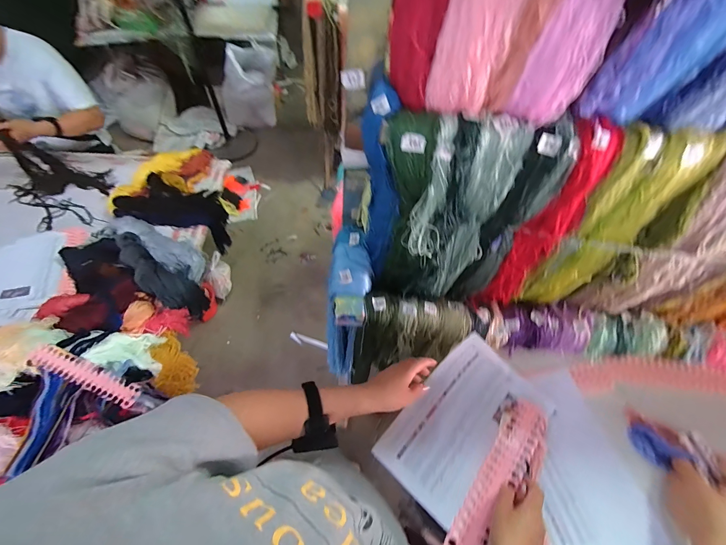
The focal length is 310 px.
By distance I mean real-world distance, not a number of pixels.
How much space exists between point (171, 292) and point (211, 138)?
1582 millimetres

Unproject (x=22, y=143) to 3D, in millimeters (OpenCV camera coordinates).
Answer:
(-1216, -460, 1112)

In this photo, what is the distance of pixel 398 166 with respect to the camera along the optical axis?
1.357 feet

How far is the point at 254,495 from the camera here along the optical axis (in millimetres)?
255

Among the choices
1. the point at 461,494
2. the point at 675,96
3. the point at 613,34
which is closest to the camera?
the point at 613,34

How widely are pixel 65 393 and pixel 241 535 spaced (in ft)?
2.891

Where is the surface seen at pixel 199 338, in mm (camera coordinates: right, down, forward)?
(-768, 308, 1458)

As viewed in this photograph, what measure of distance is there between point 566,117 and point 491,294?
12.95 inches

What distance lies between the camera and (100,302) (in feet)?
3.111

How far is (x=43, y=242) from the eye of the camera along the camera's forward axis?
3.331 ft

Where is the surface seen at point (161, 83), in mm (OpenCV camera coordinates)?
(-1225, -1148, 1893)

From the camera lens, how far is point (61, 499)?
17.2 cm

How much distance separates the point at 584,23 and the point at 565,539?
707mm

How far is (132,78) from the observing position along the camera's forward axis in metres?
1.824

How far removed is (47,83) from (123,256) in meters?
0.820

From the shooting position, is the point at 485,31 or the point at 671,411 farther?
the point at 671,411

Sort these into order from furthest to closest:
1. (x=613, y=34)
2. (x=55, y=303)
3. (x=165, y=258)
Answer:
(x=165, y=258)
(x=55, y=303)
(x=613, y=34)

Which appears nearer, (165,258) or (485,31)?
(485,31)

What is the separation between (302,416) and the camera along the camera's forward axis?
44.1 centimetres

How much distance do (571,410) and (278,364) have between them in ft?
4.016

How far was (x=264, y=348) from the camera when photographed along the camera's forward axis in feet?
4.988

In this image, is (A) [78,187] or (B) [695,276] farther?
(A) [78,187]

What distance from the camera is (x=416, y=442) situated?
55.9cm
